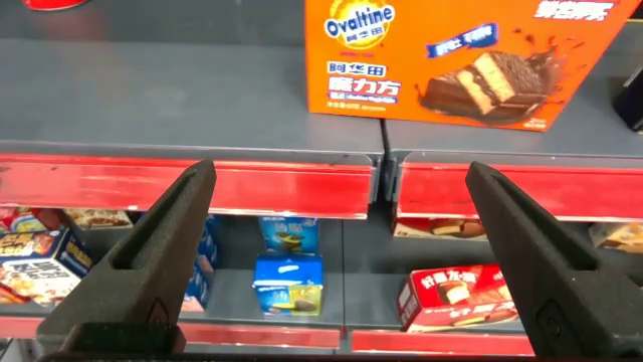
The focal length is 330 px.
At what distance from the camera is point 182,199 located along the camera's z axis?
0.317 ft

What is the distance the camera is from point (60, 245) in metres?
0.42

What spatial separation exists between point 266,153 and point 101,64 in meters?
0.18

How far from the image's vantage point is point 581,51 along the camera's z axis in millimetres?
184

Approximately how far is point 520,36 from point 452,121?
0.07 metres

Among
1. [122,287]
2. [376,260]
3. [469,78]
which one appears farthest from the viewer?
[376,260]

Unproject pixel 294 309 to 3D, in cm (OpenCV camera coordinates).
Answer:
(-3.8, 19.5, 49.6)

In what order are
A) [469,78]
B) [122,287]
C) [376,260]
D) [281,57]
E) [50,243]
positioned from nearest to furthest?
1. [122,287]
2. [469,78]
3. [281,57]
4. [50,243]
5. [376,260]

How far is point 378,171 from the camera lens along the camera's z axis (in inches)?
8.54

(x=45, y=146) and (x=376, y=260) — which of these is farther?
(x=376, y=260)

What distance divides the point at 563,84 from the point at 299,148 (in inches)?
6.63

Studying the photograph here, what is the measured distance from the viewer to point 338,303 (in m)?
0.54

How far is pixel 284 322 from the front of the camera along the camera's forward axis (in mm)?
510

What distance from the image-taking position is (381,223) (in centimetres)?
62.2

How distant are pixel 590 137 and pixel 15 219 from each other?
67.3 cm

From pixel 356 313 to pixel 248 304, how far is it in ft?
0.57

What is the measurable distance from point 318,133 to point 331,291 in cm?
38.9

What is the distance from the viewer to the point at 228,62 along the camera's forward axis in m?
0.28

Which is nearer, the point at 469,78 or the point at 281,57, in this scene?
the point at 469,78

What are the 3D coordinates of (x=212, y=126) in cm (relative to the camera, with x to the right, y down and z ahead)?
(-7.6, -3.9, 23.3)

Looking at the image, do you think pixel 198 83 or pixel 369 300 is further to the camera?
pixel 369 300

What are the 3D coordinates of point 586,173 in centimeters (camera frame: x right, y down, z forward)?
(16.9, -0.4, 20.6)

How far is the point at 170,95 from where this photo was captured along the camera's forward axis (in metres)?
0.26
